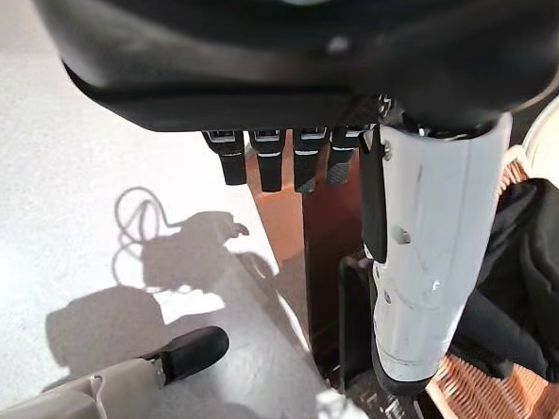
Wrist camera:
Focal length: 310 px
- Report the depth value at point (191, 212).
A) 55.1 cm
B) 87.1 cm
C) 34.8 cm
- A
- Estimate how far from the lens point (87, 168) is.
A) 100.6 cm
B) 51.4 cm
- B
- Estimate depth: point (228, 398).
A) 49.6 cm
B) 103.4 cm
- A
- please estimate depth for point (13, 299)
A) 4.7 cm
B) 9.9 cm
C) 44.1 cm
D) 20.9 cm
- C
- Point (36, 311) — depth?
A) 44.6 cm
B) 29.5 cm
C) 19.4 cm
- A
